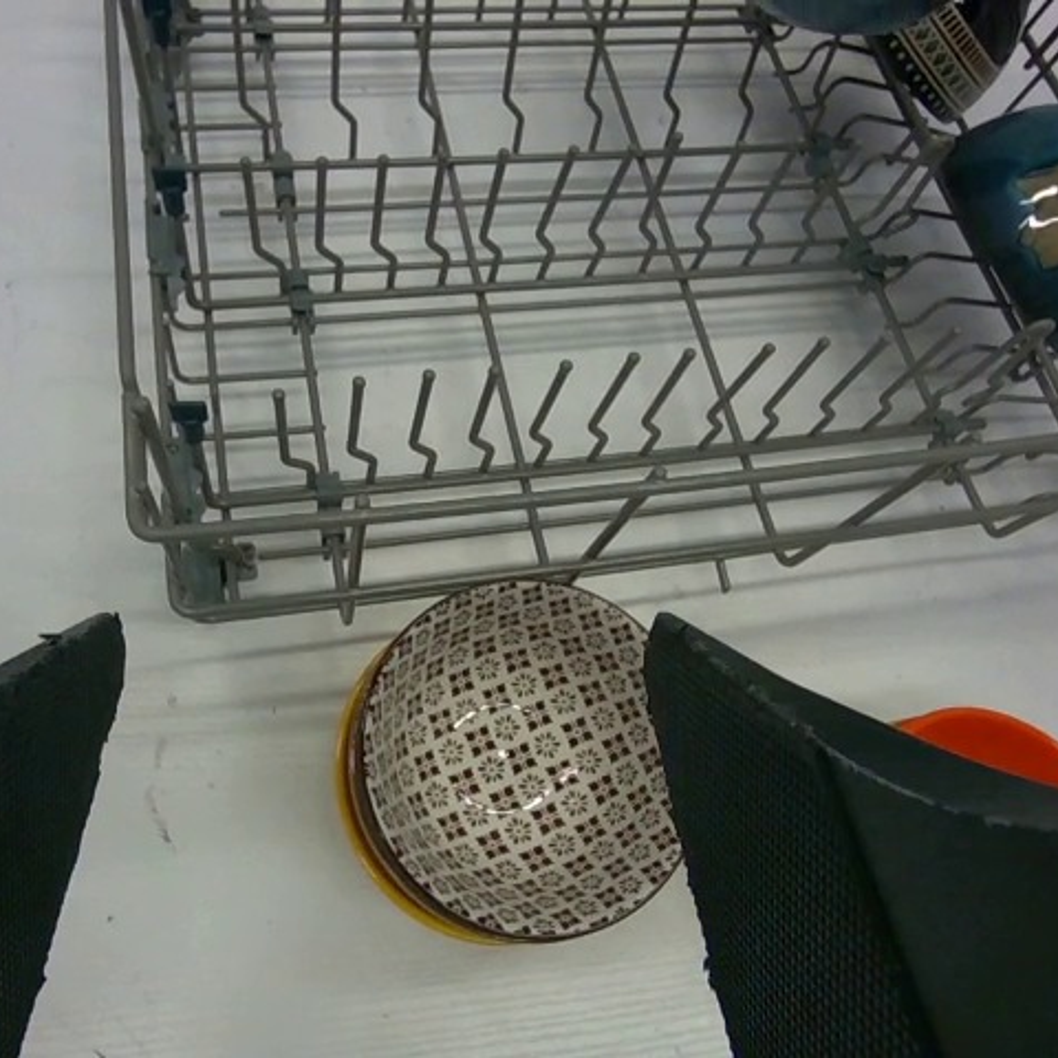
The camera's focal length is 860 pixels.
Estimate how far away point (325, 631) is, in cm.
39.4
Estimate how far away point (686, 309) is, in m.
0.472
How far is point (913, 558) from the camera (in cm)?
43.8
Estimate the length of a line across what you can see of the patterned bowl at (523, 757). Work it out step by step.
Physical size: about 11.3 cm
Opposite edges: (470, 592), (531, 941)
Size in the image = sqrt((531 - 470)^2 + (941 - 592)^2) = 354 px
